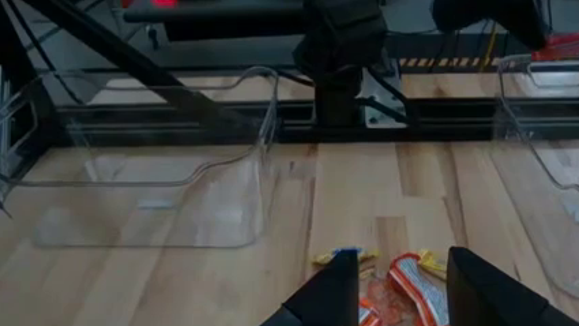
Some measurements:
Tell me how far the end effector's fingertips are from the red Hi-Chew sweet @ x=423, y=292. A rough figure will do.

25cm

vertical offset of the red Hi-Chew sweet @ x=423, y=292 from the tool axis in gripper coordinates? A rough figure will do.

down by 14cm

